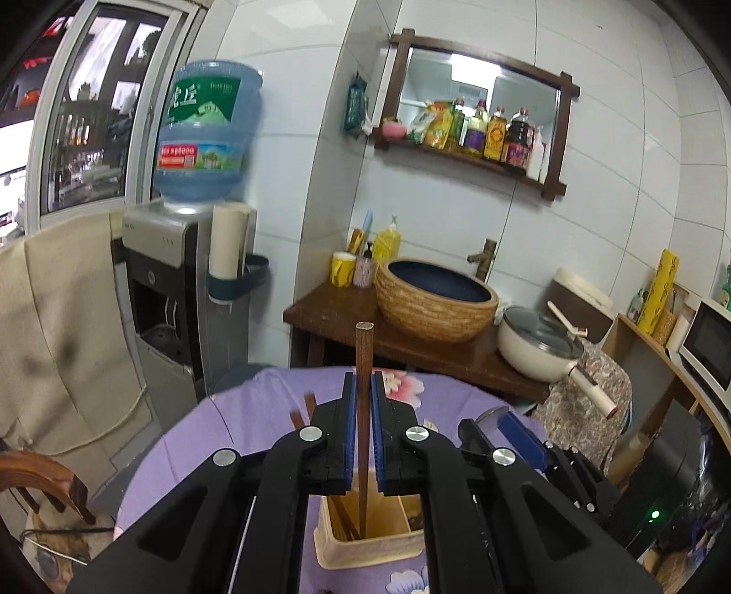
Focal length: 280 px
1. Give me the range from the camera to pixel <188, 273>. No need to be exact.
Approximately 557mm
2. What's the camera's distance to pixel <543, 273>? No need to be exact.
Approximately 952mm
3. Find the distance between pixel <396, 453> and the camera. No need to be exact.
Approximately 73mm
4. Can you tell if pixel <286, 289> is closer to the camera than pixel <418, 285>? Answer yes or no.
Yes
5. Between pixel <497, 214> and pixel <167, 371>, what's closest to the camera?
Pixel <167, 371>
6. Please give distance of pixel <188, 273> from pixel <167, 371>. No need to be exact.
Approximately 362mm
